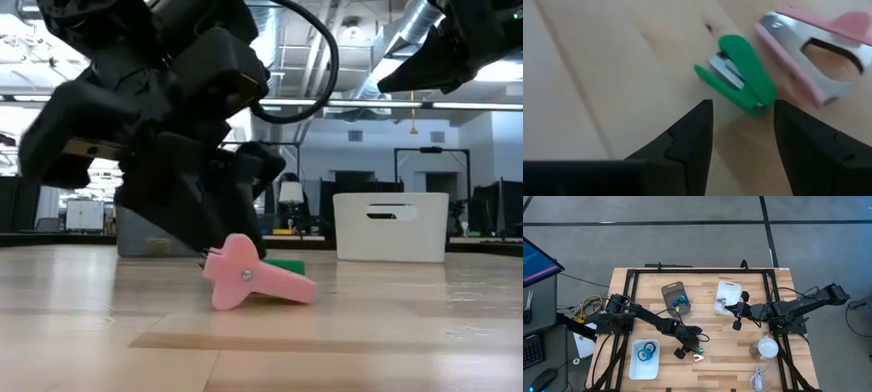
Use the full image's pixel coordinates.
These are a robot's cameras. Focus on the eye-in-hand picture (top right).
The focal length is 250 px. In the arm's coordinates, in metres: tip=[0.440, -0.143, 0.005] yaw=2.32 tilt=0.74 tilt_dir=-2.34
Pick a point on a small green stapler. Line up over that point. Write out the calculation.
Small green stapler: at (736, 73)
Going straight down, the gripper lands at: (745, 113)
Offset right in the picture ≈ -0.003 m
Offset up in the picture ≈ 0.018 m
Picture right, in the arm's axes = (cos(yaw), sin(yaw)) = (cos(2.32), sin(2.32)) = (-0.681, 0.732)
Picture up, in the arm's axes = (-sin(yaw), cos(yaw)) = (-0.732, -0.681)
Move = offset right × picture right + offset up × picture up = -0.003 × (-0.681, 0.732) + 0.018 × (-0.732, -0.681) = (-0.011, -0.014) m
Target = tip + move = (0.440, -0.143) + (-0.011, -0.014) = (0.429, -0.157) m
Length of the move = √((-0.011)² + (-0.014)²) = 0.018 m
Already lined up (within 0.02 m)? 0.018 < 0.02, so yes
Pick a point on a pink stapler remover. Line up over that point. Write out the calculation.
Pink stapler remover: at (800, 46)
Going straight down, the gripper lands at: (745, 113)
Offset right in the picture ≈ 0.027 m
Offset up in the picture ≈ 0.030 m
Picture right, in the arm's axes = (cos(yaw), sin(yaw)) = (cos(2.32), sin(2.32)) = (-0.681, 0.732)
Picture up, in the arm's axes = (-sin(yaw), cos(yaw)) = (-0.732, -0.681)
Move = offset right × picture right + offset up × picture up = 0.027 × (-0.681, 0.732) + 0.030 × (-0.732, -0.681) = (-0.040, -0.001) m
Target = tip + move = (0.440, -0.143) + (-0.040, -0.001) = (0.400, -0.144) m
Length of the move = √((-0.040)² + (-0.001)²) = 0.040 m
Already lined up (within 0.02 m)? 0.040 ≥ 0.02, so no
